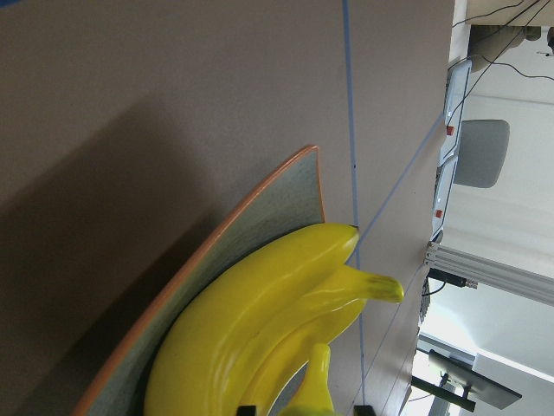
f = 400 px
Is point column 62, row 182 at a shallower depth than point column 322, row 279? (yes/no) yes
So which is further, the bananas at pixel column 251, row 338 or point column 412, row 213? point column 412, row 213
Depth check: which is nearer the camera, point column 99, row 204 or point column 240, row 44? point column 99, row 204
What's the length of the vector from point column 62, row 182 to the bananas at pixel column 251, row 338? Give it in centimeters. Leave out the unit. 13.7
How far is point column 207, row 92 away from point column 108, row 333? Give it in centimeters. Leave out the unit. 15.5
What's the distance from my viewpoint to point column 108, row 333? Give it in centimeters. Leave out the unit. 23.3
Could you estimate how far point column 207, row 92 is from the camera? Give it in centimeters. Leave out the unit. 24.9
